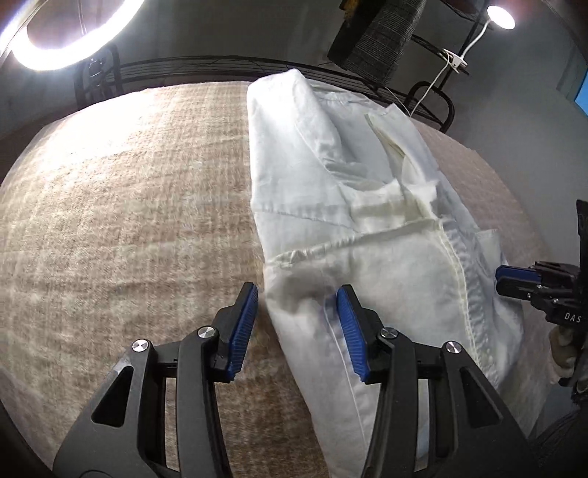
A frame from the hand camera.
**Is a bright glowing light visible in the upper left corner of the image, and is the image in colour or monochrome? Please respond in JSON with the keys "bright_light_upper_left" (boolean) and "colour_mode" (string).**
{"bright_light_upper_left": true, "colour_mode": "colour"}

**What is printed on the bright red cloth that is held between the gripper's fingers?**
The cloth at the gripper's fingers is white rather than red, and no print is visible on it.

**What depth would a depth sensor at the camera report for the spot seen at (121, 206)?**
13.8 centimeters

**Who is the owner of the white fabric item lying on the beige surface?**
The photo does not show that.

